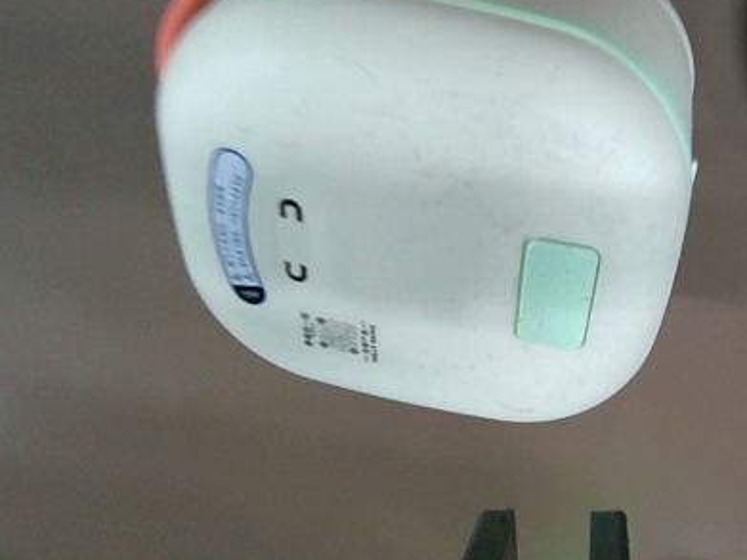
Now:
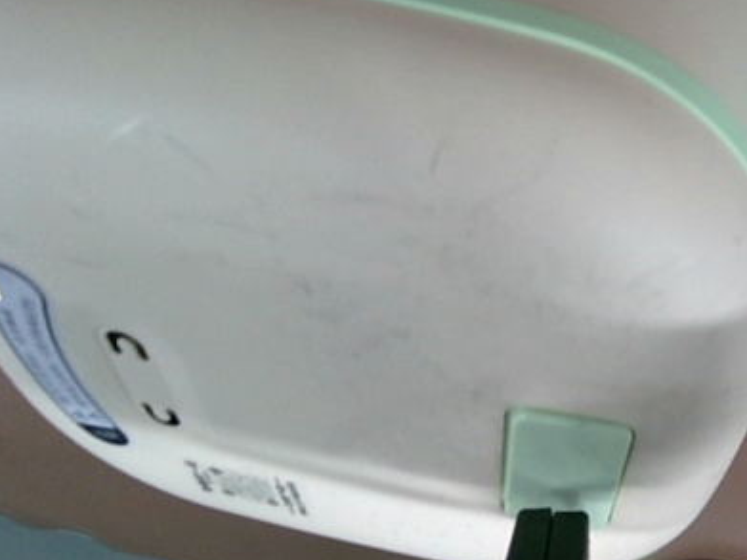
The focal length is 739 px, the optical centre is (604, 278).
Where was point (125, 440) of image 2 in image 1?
[262, 298]
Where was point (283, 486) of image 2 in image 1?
[366, 330]
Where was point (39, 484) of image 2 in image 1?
[40, 529]
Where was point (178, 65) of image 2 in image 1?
[363, 29]
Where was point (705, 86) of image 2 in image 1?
[638, 57]
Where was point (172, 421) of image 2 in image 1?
[302, 277]
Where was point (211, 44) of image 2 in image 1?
[380, 20]
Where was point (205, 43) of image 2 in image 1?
[377, 19]
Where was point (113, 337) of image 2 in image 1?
[284, 204]
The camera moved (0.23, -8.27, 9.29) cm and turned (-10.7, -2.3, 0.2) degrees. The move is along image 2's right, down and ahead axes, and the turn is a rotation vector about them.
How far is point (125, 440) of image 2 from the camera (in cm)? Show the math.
Match in image 1: (262, 298)
Lens distortion: small
With the camera's turn undone = (262, 298) rotated by (10.7, 2.3, -0.2) degrees = (293, 161)
Shift in y = 161 − 440 = -279 px
Pixels from centre = 161 − 278 = -117 px
Depth = (focal length × move down − pixels from centre × move ahead) ÷ shift = (739 × (-8.27) − (-117) × 9.29) ÷ (-279) = (-6111.53 − (-1086.93)) ÷ (-279) = -5024.6 ÷ (-279) = 18.0 cm
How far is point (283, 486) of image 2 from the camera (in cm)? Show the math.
Match in image 1: (366, 330)
Lens distortion: small
With the camera's turn undone = (366, 330) rotated by (10.7, 2.3, -0.2) degrees = (397, 192)
Shift in y = 192 − 486 = -294 px
Pixels from centre = 192 − 278 = -86 px
Depth = (focal length × move down − pixels from centre × move ahead) ÷ shift = (739 × (-8.27) − (-86) × 9.29) ÷ (-294) = (-6111.53 − (-798.94)) ÷ (-294) = -5312.59 ÷ (-294) = 18.1 cm
